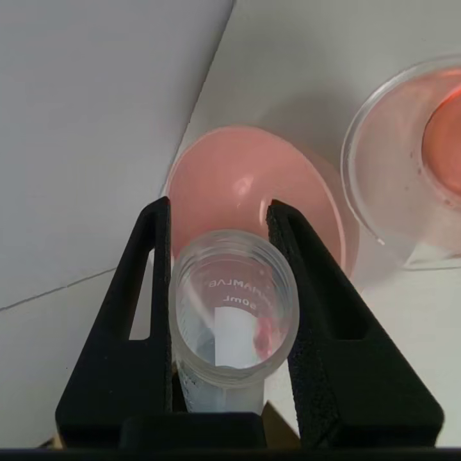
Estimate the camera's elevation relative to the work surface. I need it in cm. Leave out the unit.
29.0

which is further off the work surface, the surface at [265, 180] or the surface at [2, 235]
surface at [2, 235]

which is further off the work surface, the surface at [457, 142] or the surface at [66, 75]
surface at [66, 75]

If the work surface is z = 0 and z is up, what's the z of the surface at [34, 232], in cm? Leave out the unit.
14.4

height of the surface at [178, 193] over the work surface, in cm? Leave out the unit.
6.8

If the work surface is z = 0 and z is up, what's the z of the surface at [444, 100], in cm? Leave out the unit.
0.0

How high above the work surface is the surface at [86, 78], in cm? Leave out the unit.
12.2

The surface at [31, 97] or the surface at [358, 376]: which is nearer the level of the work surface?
surface at [31, 97]

